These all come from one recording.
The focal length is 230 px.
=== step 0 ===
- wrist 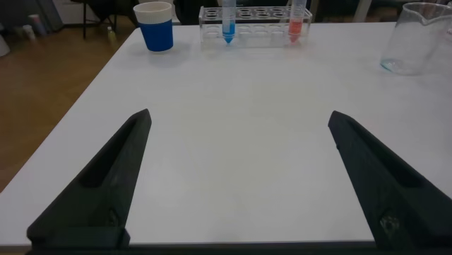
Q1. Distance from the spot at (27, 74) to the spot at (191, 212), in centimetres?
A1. 240.2 cm

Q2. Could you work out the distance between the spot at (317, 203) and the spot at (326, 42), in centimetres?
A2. 43.2 cm

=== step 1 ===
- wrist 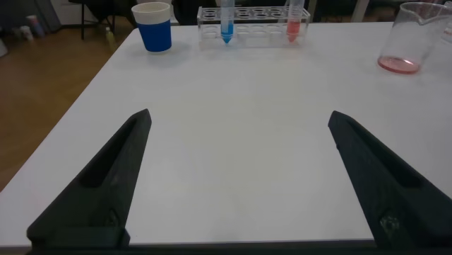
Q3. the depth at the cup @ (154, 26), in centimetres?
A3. 45.7 cm

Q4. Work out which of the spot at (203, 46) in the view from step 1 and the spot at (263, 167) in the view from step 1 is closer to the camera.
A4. the spot at (263, 167) in the view from step 1

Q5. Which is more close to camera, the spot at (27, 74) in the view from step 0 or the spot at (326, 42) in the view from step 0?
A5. the spot at (326, 42) in the view from step 0

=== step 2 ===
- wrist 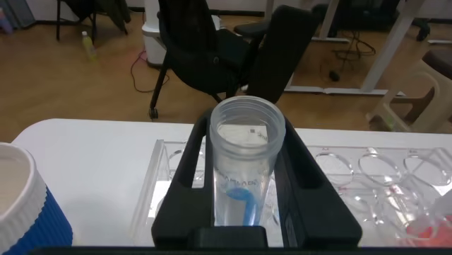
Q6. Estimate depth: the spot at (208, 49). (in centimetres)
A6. 74.6 cm

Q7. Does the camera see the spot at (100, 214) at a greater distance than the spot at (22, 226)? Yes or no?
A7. yes

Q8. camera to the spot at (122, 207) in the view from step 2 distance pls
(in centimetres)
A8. 20.9 cm

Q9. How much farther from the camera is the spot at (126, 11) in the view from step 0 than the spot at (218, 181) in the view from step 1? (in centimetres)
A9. 211.7 cm

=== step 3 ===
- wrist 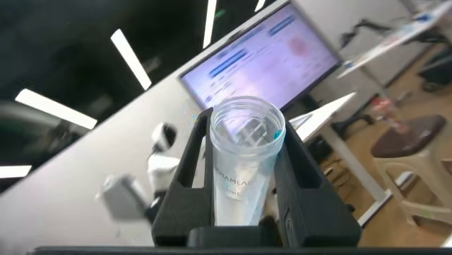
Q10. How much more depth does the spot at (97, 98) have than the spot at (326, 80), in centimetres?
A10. 90.2 cm

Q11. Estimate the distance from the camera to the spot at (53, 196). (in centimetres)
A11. 284.0 cm

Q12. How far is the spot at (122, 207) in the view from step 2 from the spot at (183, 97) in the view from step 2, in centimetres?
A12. 137.0 cm

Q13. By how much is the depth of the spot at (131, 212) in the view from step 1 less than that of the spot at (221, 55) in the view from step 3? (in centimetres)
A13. 265.2 cm

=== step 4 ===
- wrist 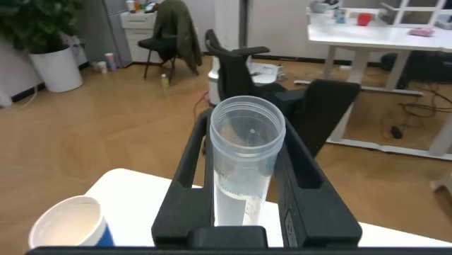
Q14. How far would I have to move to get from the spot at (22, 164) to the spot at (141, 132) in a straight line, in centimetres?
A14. 78.9 cm

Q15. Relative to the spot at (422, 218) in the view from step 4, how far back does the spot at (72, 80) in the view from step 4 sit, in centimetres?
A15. 128.9 cm

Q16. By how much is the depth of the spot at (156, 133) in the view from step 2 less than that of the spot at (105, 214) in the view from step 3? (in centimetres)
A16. 259.9 cm

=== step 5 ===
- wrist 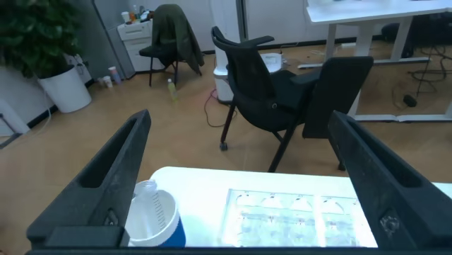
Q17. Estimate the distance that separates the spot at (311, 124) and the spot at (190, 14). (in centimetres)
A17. 269.2 cm

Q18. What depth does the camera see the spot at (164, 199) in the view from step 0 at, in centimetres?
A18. 24.5 cm

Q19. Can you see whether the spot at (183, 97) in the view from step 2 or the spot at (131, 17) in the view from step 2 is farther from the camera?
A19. the spot at (131, 17) in the view from step 2

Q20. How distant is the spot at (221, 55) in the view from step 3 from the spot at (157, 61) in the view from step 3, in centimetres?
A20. 210.7 cm

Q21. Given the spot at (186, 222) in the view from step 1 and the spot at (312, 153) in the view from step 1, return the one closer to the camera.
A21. the spot at (186, 222) in the view from step 1

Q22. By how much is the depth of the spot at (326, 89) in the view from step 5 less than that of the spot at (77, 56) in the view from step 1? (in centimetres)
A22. 135.1 cm

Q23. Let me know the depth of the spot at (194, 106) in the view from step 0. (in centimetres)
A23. 36.5 cm

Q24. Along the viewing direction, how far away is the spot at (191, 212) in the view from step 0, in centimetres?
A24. 23.3 cm

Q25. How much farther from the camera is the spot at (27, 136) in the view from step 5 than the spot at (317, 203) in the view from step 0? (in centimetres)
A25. 196.4 cm

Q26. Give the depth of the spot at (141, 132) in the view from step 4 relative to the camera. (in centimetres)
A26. 178.3 cm

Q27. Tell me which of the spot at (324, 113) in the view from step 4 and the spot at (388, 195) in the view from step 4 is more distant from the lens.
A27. the spot at (388, 195) in the view from step 4

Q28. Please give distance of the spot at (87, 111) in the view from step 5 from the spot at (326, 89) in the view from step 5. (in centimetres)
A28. 242.7 cm

